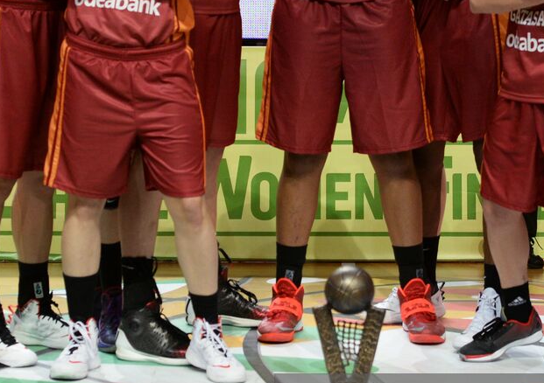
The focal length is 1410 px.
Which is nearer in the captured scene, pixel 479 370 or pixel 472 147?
pixel 479 370

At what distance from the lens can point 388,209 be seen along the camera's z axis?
17.9 ft

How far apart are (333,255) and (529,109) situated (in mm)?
2513

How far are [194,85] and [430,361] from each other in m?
1.34

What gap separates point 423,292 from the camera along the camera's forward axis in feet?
18.2

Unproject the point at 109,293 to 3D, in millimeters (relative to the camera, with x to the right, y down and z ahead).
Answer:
(-630, 396, 5483)

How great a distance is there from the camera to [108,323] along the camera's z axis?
544 cm

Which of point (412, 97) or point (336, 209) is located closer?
point (412, 97)

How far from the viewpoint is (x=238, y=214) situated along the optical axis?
7118mm

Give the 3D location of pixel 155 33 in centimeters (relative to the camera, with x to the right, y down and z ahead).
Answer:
(-39, -54, 474)

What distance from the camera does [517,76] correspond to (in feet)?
15.9

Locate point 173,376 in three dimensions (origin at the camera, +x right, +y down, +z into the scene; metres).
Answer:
(-0.35, 0.65, 4.98)

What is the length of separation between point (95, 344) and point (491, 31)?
193 cm

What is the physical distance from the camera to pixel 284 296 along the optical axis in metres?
5.55

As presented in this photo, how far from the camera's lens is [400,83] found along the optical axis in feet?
17.4

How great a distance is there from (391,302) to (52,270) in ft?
6.31

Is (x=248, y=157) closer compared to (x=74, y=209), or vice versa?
(x=74, y=209)

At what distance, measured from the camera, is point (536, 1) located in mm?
4643

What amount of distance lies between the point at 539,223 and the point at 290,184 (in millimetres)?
2173

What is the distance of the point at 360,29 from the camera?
17.2 feet

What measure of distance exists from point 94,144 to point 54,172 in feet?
0.62
